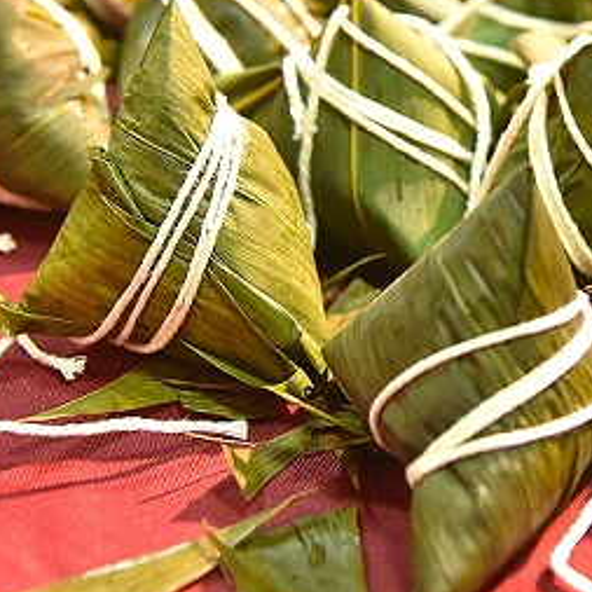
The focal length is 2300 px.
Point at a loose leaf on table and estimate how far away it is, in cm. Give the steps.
Position in the image: (162, 391)
Edges: (26, 420), (270, 403)
Size in the image = √((270 - 26)² + (420 - 403)²) = 245 px
True size ≈ 5.4 cm
Distance = focal length × true size / size in the image = 2300 × 5.4 / 245 = 50.7 cm
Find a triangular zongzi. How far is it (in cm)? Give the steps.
Position in the image: (183, 237)
Edges: (164, 12), (230, 373)
Size in the image = √((230 - 164)² + (373 - 12)²) = 367 px
True size ≈ 8.1 cm
Distance = focal length × true size / size in the image = 2300 × 8.1 / 367 = 50.8 cm
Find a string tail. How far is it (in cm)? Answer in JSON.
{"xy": [57, 427], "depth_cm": 49.7}
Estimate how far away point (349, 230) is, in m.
0.550
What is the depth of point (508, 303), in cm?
47.0
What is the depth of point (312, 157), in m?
0.551
